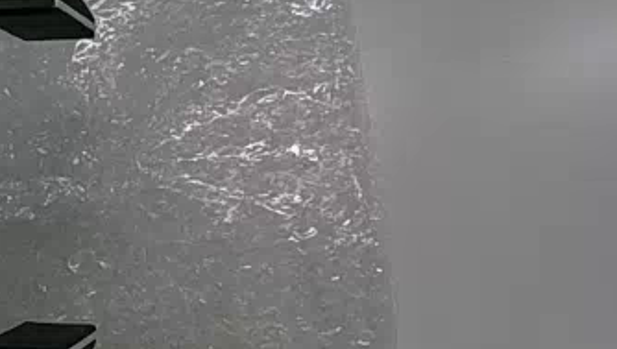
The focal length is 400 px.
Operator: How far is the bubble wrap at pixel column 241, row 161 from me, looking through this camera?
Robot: The depth is 0.193 m.
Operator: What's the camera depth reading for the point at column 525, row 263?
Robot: That's 0.226 m.
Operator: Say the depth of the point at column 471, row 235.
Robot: Roughly 0.223 m from the viewpoint.
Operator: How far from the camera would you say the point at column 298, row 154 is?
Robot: 0.200 m, roughly.
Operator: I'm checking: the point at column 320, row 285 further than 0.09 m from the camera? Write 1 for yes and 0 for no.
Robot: 1
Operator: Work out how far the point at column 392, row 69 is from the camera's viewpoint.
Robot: Its depth is about 0.232 m.
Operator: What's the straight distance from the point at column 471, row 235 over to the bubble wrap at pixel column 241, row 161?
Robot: Just about 0.131 m.
